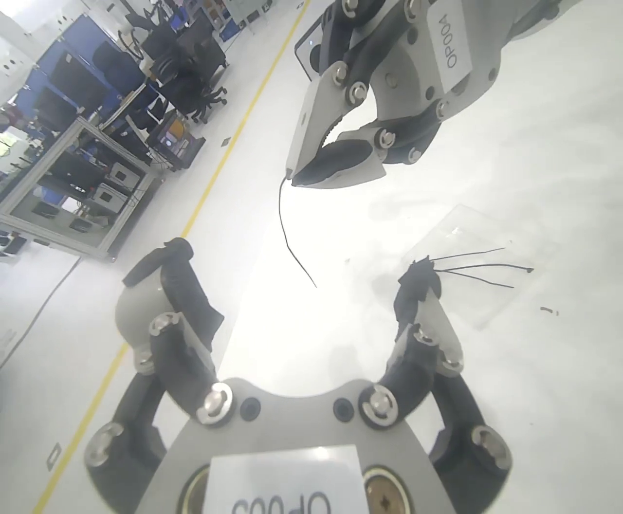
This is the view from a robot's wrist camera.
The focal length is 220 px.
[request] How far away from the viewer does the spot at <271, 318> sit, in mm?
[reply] 361mm
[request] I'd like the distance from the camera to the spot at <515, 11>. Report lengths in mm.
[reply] 104mm
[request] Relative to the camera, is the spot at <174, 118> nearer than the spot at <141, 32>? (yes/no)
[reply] yes
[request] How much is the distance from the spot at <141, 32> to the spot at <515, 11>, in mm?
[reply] 4943mm
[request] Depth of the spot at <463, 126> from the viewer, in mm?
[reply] 337mm
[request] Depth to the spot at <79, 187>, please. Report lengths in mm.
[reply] 2551mm
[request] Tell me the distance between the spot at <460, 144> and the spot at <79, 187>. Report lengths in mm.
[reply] 3658mm
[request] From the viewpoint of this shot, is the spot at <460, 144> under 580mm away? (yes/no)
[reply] yes
